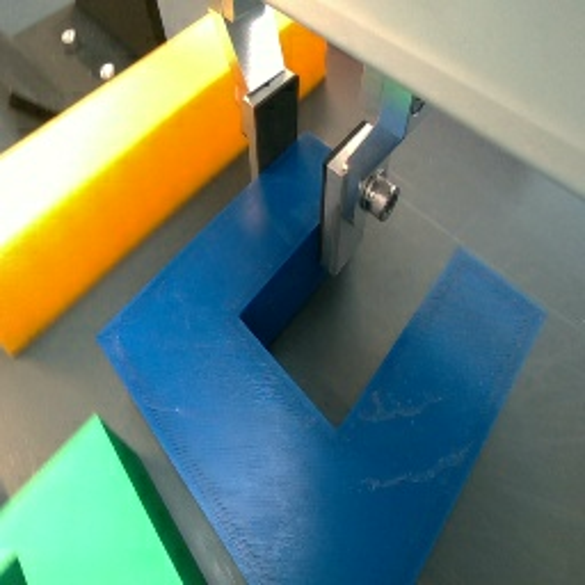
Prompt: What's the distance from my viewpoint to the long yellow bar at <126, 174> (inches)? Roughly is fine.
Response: 6

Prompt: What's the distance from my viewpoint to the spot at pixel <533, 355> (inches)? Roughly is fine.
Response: 5

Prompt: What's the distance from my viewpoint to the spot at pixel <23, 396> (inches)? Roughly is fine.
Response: 5

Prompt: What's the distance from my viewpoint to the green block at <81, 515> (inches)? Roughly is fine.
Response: 4

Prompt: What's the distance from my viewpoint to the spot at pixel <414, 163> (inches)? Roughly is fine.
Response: 7

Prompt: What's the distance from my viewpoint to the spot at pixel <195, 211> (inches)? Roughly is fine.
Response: 7

